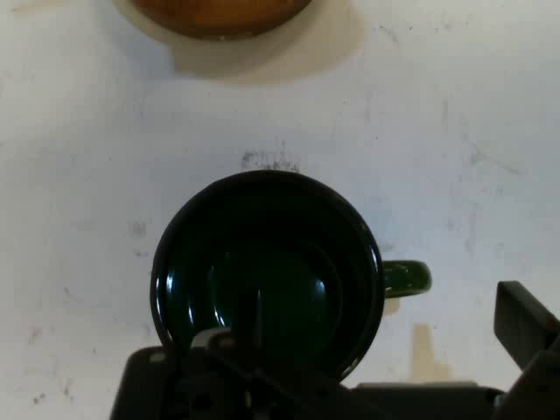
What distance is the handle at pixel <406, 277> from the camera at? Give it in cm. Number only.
23.5
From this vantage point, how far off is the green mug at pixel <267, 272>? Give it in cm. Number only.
24.0
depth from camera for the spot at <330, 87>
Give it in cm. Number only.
29.7
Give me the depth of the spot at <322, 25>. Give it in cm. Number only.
30.6
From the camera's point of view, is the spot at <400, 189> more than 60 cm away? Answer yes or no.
no
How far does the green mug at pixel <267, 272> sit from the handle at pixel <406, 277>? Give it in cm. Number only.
6.2
